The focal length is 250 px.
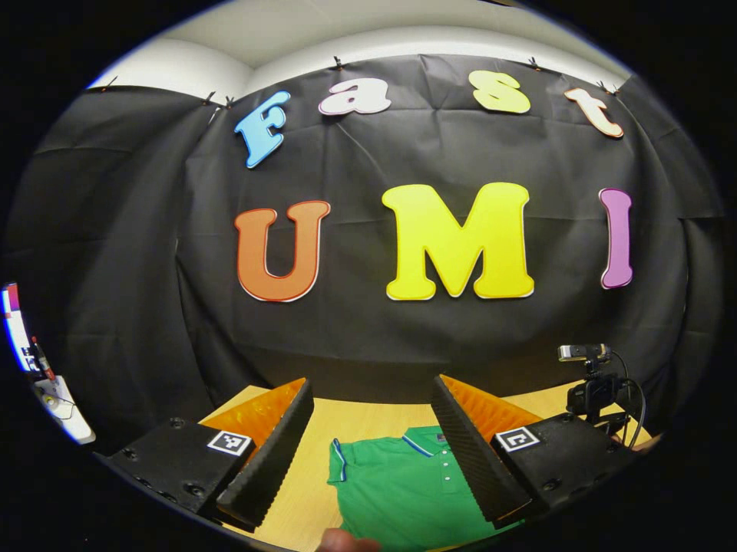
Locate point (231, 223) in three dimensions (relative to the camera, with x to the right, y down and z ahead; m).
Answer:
(-0.419, -0.183, 0.652)

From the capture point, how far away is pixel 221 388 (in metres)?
0.638

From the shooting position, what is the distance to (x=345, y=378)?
0.568 meters

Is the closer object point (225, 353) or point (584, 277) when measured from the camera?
point (584, 277)

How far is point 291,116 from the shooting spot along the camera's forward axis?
2.039ft

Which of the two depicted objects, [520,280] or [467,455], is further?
[520,280]

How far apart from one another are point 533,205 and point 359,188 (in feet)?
1.427

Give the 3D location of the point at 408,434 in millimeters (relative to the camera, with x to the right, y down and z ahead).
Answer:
(83, 384, 417)

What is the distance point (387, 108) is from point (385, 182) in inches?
12.02

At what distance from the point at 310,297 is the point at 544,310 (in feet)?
1.857

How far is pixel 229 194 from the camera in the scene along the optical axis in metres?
0.656

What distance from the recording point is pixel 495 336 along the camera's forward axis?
20.13 inches

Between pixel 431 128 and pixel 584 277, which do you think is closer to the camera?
pixel 584 277

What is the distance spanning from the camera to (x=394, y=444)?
0.394 meters

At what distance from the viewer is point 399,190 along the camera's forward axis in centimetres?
54.2

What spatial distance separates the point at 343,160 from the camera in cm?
58.7

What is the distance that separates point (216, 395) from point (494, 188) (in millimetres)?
1112

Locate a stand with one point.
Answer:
(583, 353)
